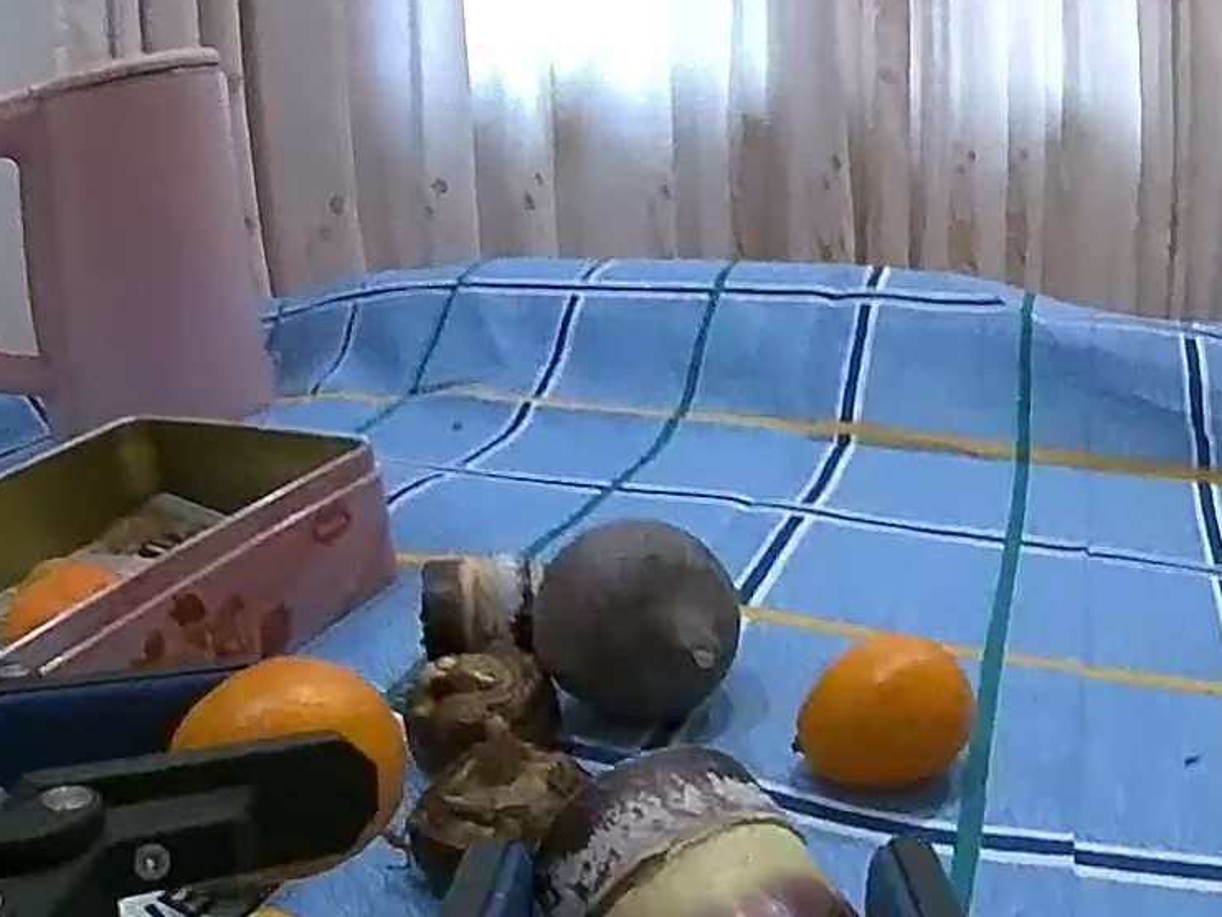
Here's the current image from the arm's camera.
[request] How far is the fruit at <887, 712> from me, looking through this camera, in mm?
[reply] 220 mm
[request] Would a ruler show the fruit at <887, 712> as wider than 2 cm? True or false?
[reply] True
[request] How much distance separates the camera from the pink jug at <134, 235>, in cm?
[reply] 45 cm
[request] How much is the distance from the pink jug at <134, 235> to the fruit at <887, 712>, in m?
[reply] 0.46 m
